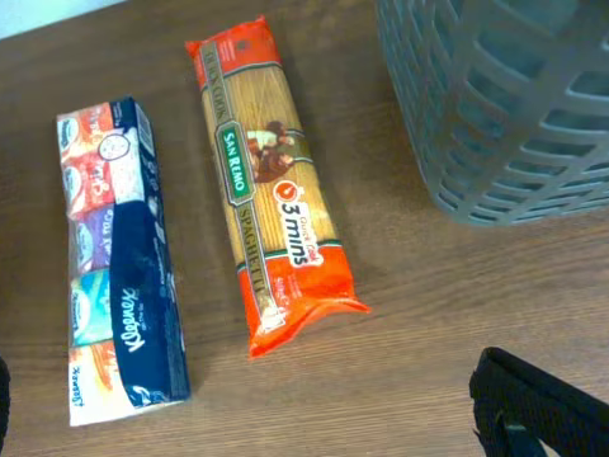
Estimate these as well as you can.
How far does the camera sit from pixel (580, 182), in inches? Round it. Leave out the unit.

8

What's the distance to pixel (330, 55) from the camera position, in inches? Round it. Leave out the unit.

16

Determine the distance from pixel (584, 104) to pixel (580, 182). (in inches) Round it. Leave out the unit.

3

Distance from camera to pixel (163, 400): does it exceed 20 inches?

No.

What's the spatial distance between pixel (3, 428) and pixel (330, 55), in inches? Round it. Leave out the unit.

16

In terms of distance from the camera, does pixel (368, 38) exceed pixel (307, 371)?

Yes.

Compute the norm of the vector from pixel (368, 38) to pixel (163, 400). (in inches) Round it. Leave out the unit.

15

